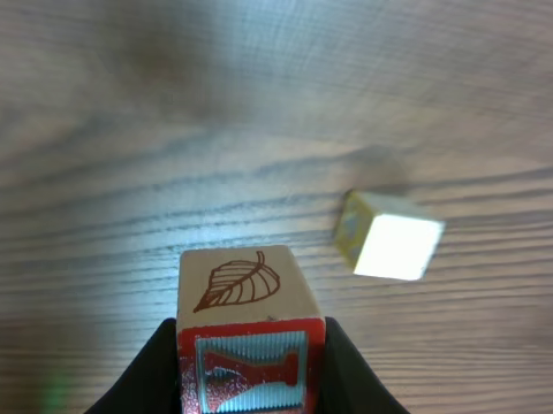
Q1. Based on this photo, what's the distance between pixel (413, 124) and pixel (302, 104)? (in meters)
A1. 0.054

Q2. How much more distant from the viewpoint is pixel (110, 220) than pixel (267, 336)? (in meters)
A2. 0.087

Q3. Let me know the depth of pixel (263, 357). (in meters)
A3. 0.079

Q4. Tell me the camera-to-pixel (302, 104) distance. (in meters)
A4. 0.162

